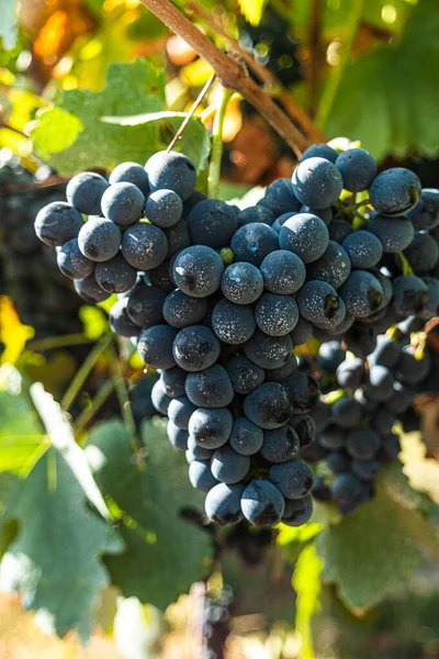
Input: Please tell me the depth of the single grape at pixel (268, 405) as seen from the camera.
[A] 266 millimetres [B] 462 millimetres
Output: [A]
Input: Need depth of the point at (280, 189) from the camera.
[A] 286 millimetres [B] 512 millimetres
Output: [A]
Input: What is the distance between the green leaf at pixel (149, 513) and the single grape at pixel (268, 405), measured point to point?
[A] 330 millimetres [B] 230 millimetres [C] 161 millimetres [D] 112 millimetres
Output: [C]
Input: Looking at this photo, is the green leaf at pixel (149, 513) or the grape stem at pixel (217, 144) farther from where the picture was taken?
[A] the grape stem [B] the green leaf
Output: [B]
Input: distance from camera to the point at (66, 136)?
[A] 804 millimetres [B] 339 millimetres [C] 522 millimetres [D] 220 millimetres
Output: [B]
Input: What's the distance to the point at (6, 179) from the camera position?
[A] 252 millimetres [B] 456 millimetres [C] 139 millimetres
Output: [B]
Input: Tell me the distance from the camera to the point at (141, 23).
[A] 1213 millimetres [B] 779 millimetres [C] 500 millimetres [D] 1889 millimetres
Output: [C]
